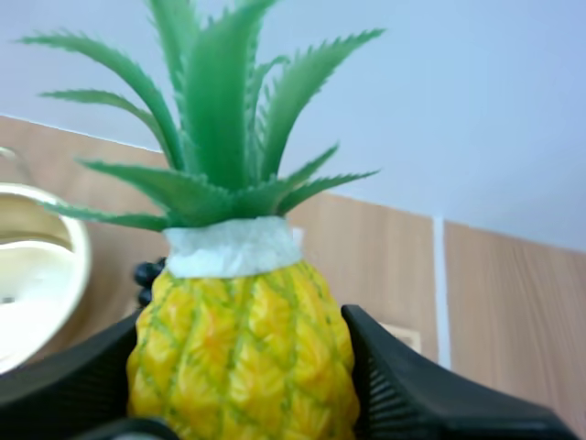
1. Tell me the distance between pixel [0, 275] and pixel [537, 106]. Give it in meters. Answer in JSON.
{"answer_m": 0.439}
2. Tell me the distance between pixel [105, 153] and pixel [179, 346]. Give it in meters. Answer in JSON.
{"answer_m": 0.419}
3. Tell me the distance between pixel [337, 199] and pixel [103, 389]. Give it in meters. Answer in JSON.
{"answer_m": 0.368}
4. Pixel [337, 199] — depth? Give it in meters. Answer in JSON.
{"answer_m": 0.432}
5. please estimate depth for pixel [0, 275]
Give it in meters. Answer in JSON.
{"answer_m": 0.279}
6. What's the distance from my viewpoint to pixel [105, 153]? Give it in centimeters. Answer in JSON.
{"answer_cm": 42.9}
